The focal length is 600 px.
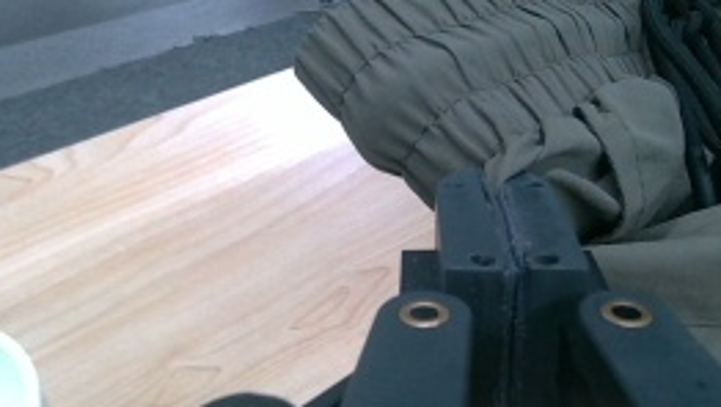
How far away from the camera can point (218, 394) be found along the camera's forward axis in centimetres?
27.9

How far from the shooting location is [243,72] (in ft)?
4.728

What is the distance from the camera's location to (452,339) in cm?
6.8

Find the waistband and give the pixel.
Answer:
(491, 103)

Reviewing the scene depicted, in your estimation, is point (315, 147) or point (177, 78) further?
point (177, 78)

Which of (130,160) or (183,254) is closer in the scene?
(183,254)

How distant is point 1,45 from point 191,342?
1.454 m

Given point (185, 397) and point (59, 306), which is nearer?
point (185, 397)

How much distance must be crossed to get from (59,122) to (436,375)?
4.566 ft

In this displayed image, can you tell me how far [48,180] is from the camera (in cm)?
36.6

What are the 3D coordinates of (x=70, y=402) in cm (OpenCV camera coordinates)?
(-12.4, 8.6, 27.6)

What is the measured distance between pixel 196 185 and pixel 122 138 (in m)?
0.065

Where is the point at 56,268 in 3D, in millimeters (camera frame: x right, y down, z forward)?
(-154, 33, 324)

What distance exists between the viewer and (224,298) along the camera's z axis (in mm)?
314

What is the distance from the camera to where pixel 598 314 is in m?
0.070

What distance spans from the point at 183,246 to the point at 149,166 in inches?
2.70

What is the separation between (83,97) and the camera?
4.433 ft

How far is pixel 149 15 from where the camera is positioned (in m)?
1.591
